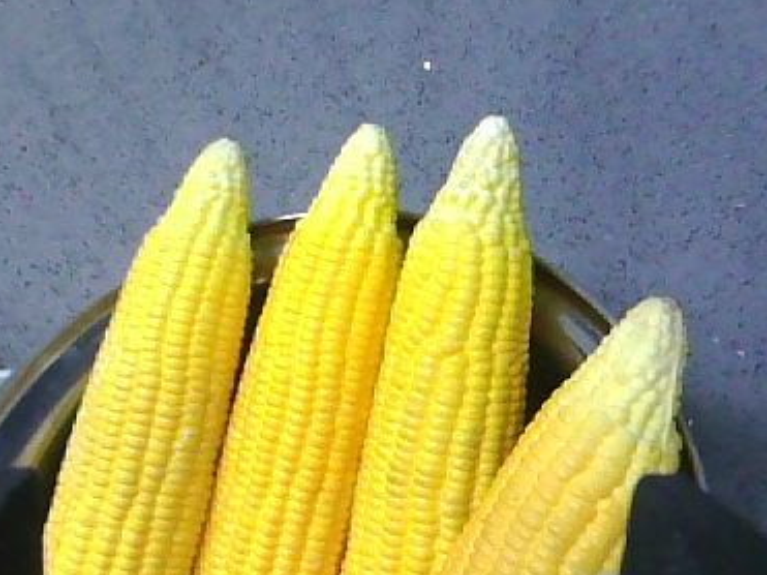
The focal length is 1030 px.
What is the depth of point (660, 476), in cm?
11.7
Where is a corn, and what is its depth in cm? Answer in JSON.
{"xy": [127, 513], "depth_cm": 32.4}
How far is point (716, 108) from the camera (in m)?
0.524
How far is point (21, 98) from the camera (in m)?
0.666
